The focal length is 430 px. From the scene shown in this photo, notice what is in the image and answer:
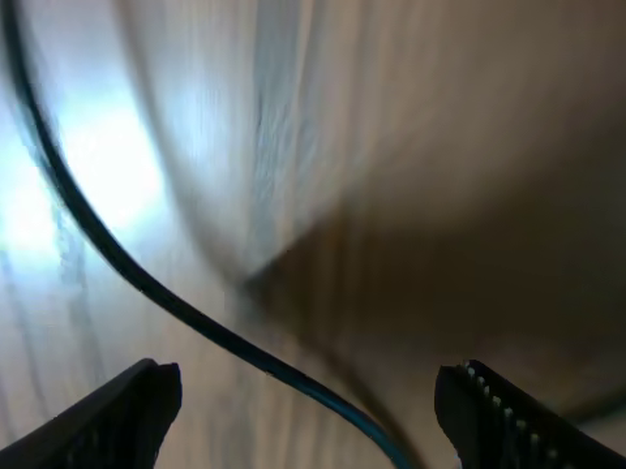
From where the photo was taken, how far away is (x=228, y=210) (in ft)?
0.367

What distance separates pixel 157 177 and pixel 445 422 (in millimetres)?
96

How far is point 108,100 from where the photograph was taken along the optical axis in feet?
0.341

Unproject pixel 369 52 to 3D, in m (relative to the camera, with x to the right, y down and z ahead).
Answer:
(0.013, -0.042, 0.098)

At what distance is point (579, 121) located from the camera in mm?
101

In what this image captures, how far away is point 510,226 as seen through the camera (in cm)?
11.0

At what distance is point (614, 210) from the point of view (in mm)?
107

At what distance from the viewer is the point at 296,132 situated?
0.343 feet

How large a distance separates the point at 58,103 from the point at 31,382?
0.088m

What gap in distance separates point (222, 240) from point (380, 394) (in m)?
0.066

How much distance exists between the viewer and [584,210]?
4.24 inches

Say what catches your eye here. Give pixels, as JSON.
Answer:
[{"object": "black cable", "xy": [153, 293]}]

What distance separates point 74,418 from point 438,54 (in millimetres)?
103

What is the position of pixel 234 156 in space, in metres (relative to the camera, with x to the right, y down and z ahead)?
(-0.020, -0.020, 0.107)

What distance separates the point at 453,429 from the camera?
101 mm

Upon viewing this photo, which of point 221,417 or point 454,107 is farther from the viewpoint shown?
point 221,417

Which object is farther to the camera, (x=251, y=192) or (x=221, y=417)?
(x=221, y=417)
